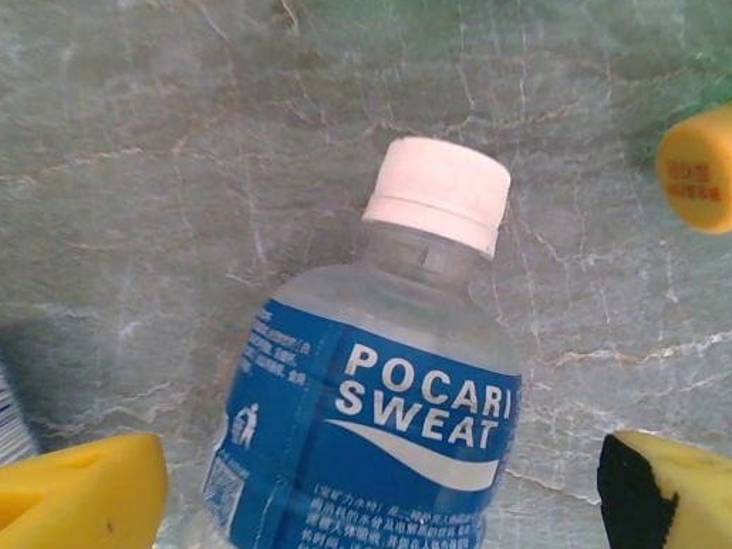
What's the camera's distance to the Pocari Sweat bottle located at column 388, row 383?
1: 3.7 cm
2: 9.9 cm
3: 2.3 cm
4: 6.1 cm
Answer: 2
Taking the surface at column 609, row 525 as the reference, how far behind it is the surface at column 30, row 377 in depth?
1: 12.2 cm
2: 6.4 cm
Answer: 2
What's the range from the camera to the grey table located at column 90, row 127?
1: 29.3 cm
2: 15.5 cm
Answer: 2
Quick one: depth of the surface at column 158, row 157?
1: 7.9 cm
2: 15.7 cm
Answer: 2
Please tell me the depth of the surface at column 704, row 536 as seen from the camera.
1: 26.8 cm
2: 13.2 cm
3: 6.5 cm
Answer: 3
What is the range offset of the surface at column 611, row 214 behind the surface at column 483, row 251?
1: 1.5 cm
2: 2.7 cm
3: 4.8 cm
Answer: 3
